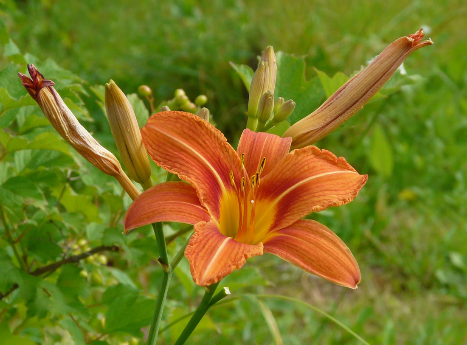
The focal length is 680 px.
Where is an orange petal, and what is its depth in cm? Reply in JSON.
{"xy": [192, 154], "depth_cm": 31.7}
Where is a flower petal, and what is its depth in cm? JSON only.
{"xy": [307, 185], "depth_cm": 32.9}
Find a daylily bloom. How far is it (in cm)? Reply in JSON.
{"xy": [246, 199], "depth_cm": 33.9}
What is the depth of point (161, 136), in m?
0.312
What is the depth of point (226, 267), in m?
0.280
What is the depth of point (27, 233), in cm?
38.2
